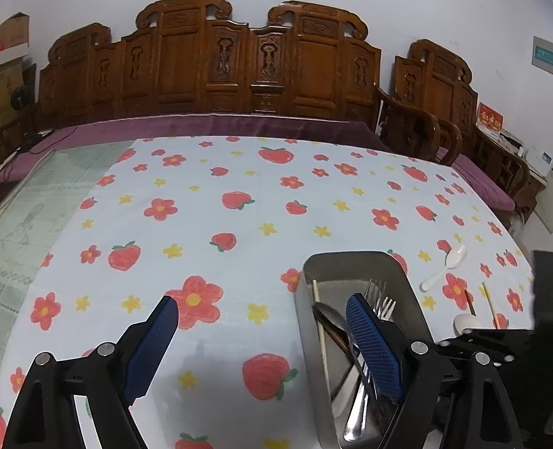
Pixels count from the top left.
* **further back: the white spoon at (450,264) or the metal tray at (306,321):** white spoon
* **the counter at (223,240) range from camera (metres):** 0.335
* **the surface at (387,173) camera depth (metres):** 0.556
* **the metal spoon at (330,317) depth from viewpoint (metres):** 0.250
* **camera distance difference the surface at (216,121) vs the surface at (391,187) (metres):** 0.497
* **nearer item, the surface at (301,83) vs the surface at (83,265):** surface at (83,265)
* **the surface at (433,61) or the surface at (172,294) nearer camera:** surface at (172,294)
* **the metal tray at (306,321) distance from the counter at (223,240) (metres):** 0.165
